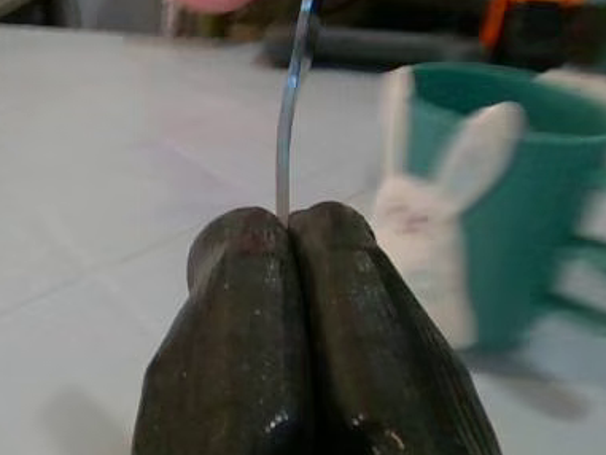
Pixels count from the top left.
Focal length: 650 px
(1) Tell me whether pixel (164, 409) is closer to the camera than pixel (59, 229).
Solution: Yep
(2) What's the distance between pixel (89, 443) and pixel (23, 115)? Give it in metres. Roughly is fine. Tell me briefly.
Solution: The real-world distance between pixel (89, 443) and pixel (23, 115) is approximately 0.31 m.
(3) Of the two, pixel (80, 331) and pixel (318, 274), which one is farther back? Tell me briefly.
Solution: Comparing pixel (80, 331) with pixel (318, 274), the object at greater depth is pixel (80, 331).
(4) closer one? pixel (23, 115) / pixel (94, 371)
Tell me briefly.
Solution: From the camera's viewpoint, the closer of pixel (23, 115) and pixel (94, 371) is pixel (94, 371).
